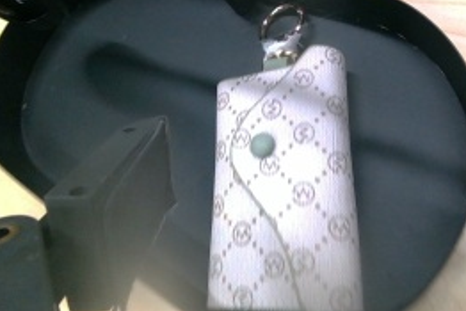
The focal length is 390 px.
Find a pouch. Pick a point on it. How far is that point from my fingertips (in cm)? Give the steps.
Where the fingertips would meet: at (314, 135), depth ≈ 11.2 cm
Pouch: at (287, 194), depth ≈ 15.0 cm
Ahead = object depth - fingertip depth = 15.0 - 11.2 = 3.8 cm
Right of the fingertips ≈ -0.8 cm
Down from the fingertips ≈ 2.5 cm
Distance = sqrt(ahead^2 + right^2 + down^2) = sqrt(3.8^2 + (-0.8)^2 + 2.5^2) = 4.6 cm
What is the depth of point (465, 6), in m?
0.182
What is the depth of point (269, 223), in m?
0.149
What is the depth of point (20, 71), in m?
0.264
